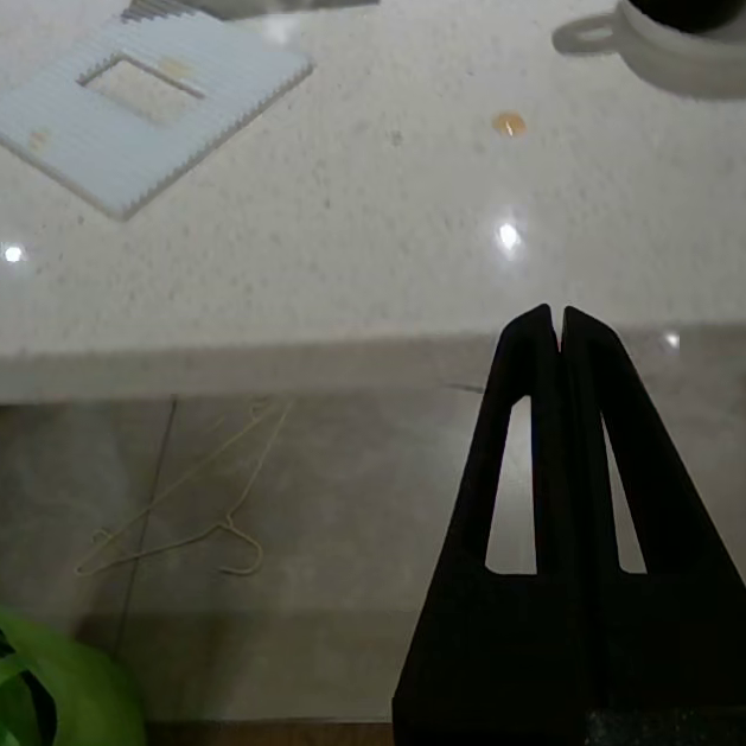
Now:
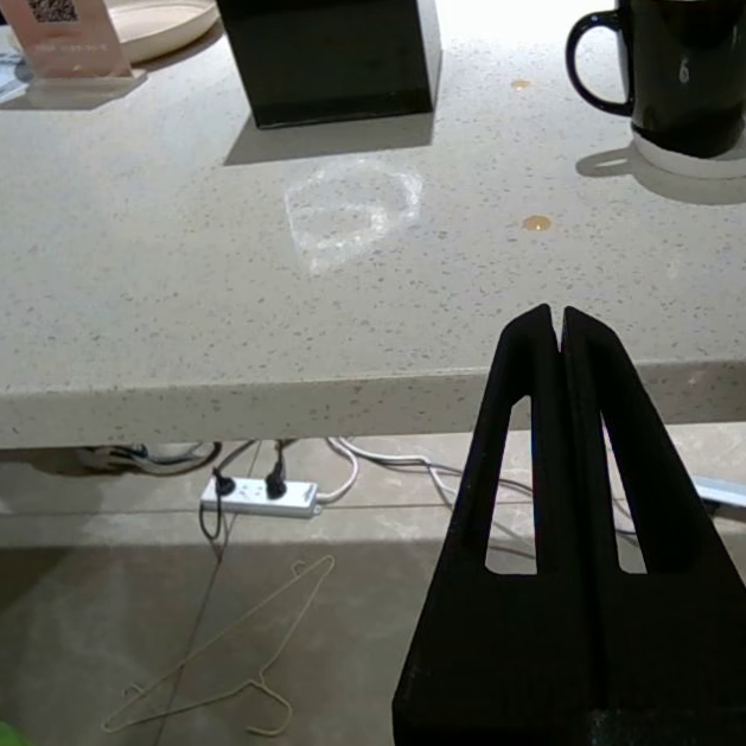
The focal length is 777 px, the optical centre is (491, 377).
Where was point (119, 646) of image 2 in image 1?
[81, 492]
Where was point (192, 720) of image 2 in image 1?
[164, 560]
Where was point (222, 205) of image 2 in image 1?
[127, 89]
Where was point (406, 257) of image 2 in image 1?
[355, 169]
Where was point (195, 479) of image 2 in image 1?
hidden
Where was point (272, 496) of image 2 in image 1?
hidden
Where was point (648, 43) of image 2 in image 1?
out of view
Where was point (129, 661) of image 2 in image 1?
[94, 506]
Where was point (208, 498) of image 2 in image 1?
hidden
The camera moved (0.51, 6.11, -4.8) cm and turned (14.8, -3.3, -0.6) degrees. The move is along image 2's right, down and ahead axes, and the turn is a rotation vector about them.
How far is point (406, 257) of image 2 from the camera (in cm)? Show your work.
In image 1: (355, 169)
Lens distortion: small
With the camera's turn undone = (355, 169) rotated by (-14.8, 3.3, 0.6) degrees = (406, 374)
Parallax in y = 374 - 257 = 117 px
Pixels from centre = 374 - 377 = -3 px
Depth = (focal length * move down - pixels from centre * move ahead) / parallax = (777 * 6.11 - (-3) * (-4.8)) / 117 = (4747.47 - 14.4) / 117 = 4733.07 / 117 = 40.5 cm
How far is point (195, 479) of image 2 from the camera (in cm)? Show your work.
In image 1: hidden, so can't triangulate
Estimated depth ~ 145.9 cm
